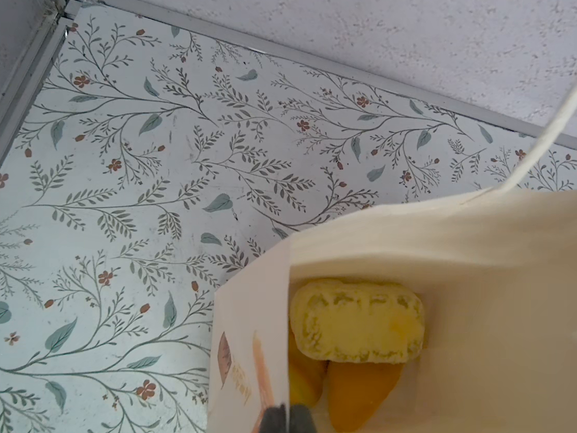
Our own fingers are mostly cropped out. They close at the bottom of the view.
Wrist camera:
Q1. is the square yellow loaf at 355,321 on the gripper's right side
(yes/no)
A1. Yes.

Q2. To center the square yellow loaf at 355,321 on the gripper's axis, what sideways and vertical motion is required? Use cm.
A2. Right: 4.6 cm, then down: 6.3 cm.

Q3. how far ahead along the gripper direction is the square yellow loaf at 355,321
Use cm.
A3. 11.3 cm.

